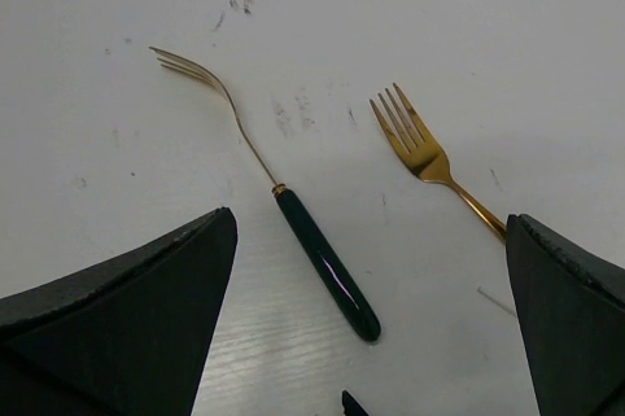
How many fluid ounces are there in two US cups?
16 fluid ounces

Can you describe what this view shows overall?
A pale, scuffed surface with two gold-coloured forks lying on it, one of which has a dark green handle. Two dark gripper fingers reach in from the left and right edges, and the right one hides part of a fork.

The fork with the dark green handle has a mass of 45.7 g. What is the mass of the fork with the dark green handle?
45.7 g

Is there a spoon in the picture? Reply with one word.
No

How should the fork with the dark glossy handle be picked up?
Grip it gently around the middle of its thick handle and keep clear of the thin prongs.

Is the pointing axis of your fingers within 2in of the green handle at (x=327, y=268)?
no

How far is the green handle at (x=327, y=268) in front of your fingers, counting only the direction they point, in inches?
Roughly 1.3in.

